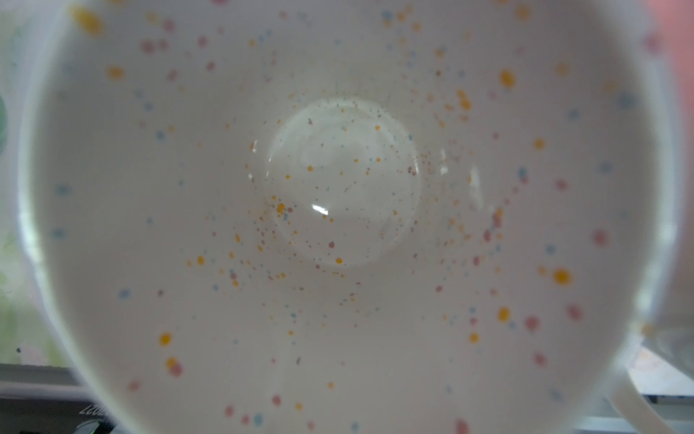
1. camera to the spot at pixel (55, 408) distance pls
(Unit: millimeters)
161
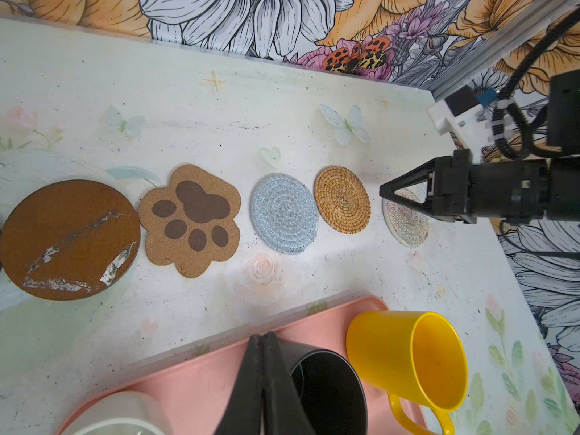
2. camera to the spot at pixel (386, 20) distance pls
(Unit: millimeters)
452
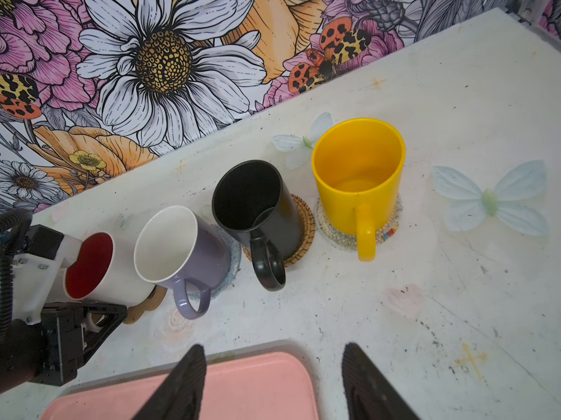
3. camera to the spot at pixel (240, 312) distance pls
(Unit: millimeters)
294
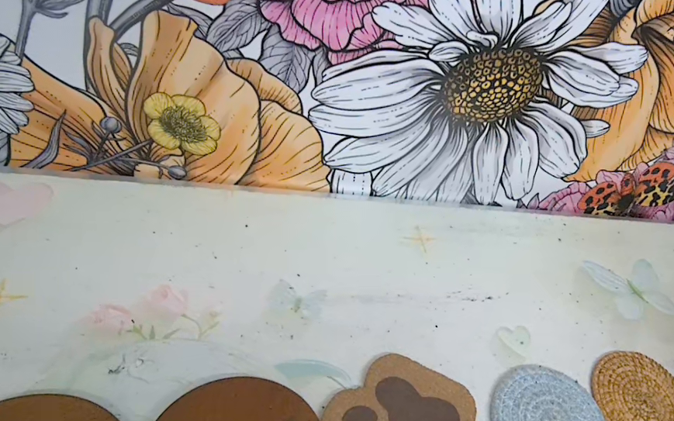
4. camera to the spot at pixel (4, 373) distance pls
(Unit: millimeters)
374
